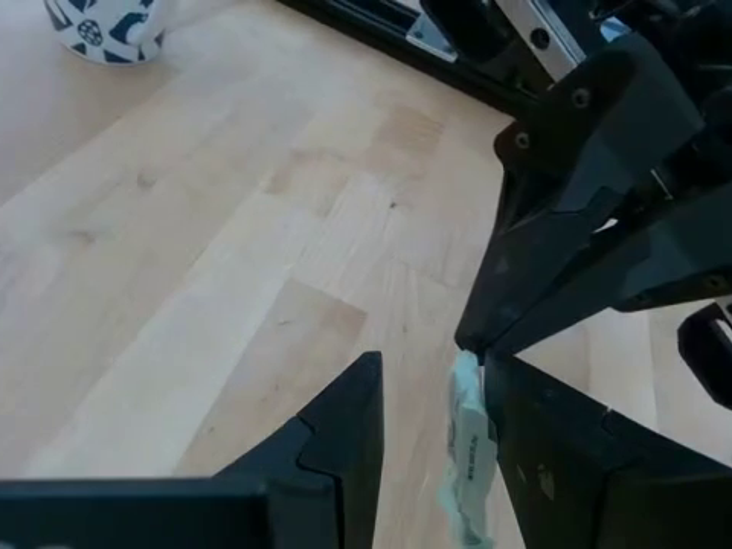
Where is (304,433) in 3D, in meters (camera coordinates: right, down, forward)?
(-0.009, 0.022, 0.069)

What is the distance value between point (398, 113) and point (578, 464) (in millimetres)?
388

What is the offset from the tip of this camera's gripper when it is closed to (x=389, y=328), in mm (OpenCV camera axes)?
(-1, 10, 163)

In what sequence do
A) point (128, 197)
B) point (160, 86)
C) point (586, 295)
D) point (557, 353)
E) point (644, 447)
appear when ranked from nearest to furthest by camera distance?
1. point (644, 447)
2. point (586, 295)
3. point (128, 197)
4. point (557, 353)
5. point (160, 86)

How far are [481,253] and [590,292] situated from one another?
8.81 inches

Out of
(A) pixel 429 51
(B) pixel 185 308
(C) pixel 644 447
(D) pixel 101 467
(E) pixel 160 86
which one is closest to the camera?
(C) pixel 644 447

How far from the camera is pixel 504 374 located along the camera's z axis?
9.2 cm

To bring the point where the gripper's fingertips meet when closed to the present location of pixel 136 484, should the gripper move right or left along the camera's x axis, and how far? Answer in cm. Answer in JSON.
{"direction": "left", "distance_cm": 3.1}

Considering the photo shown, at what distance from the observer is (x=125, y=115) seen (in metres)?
0.32

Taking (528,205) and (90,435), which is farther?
(90,435)

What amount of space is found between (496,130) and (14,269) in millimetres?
380

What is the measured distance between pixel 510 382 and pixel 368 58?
17.20 inches

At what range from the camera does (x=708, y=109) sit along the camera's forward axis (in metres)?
0.12

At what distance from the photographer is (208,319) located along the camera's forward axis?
0.24 m

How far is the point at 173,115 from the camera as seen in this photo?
33.0cm

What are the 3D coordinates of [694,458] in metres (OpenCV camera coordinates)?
(0.041, 0.023, 0.060)

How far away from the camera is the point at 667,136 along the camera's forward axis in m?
0.12

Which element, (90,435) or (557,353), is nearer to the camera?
(90,435)

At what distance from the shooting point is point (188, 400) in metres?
0.22

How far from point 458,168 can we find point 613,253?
289 mm

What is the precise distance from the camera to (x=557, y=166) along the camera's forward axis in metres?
0.14

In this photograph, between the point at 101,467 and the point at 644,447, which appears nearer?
the point at 644,447

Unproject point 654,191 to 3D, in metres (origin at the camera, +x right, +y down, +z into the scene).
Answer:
(0.082, -0.024, 0.137)

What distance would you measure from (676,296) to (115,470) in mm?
205

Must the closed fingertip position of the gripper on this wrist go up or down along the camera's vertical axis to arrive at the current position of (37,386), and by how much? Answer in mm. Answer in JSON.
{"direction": "down", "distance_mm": 25}

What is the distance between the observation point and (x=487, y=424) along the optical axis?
0.334 ft

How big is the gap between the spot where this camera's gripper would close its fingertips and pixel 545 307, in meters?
0.03
